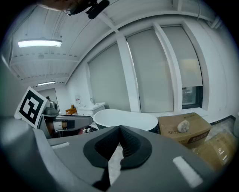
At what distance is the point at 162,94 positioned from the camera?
3.815ft

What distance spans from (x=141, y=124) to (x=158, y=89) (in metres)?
0.95

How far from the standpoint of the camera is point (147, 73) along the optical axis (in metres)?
1.23

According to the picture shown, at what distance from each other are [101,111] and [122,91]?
33.09 inches

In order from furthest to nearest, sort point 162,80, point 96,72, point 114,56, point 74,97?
point 74,97 → point 96,72 → point 114,56 → point 162,80

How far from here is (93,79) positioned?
7.117 ft

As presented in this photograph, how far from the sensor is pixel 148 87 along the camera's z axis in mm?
1285

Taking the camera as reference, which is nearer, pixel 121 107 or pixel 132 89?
pixel 132 89

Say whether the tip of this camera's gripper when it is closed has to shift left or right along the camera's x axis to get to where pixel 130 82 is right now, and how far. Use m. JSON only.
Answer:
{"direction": "right", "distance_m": 0.266}

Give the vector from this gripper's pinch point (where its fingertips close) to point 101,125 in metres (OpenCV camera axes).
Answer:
(-0.331, 0.476, 0.855)

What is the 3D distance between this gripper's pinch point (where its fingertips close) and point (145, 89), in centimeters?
140.6

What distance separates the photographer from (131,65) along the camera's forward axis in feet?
3.96

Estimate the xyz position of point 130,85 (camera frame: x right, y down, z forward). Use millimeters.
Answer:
(252, -278, 1310)

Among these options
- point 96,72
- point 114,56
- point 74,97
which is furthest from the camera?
point 74,97

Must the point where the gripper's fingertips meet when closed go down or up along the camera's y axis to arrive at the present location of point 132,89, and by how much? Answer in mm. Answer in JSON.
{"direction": "up", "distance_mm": 232}

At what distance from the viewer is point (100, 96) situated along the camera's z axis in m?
2.14

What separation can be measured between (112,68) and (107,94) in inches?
34.97

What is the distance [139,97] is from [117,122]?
36.17 inches

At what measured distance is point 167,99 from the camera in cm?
112.1

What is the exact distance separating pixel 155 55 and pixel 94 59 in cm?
211.8

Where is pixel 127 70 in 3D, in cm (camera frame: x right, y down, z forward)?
(18.2, -64.6, 126.4)

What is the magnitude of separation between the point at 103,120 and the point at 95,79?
1.59 meters

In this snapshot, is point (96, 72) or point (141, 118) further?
point (96, 72)

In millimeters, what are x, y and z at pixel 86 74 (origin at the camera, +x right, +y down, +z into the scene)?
(-1427, -983, 2163)

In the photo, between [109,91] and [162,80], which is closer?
[162,80]

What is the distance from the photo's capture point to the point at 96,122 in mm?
1031

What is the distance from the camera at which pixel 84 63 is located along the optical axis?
2.06 metres
